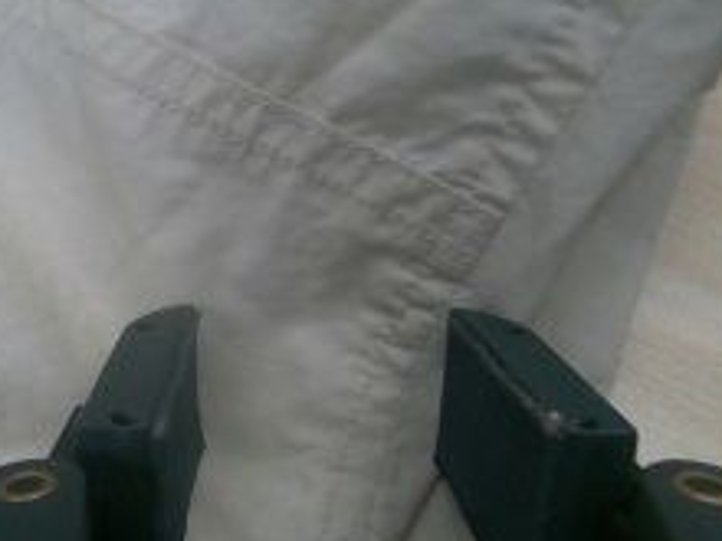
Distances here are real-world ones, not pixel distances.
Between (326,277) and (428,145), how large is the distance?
24mm

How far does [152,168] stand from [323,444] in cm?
4.8

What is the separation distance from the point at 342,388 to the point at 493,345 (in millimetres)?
20

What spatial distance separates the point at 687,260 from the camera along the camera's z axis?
0.133 m

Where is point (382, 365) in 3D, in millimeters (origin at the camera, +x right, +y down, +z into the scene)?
(3, 13, 95)

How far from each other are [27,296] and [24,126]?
0.099 feet

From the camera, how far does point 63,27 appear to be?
11.3 cm

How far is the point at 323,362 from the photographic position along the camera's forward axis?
0.095m

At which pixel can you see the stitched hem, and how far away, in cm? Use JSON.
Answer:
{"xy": [349, 204], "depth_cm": 10.2}

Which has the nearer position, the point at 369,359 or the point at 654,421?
the point at 369,359

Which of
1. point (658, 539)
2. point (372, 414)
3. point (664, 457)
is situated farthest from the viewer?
point (664, 457)

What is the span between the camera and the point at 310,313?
3.87 inches

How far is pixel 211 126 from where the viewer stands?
0.106m

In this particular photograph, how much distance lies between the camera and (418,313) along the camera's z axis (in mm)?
100

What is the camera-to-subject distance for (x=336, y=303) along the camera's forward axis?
0.325 feet

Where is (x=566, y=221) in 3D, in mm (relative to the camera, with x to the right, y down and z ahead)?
(28, -7, 105)

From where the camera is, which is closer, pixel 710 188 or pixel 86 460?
pixel 86 460

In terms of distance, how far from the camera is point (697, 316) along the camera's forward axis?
129 millimetres
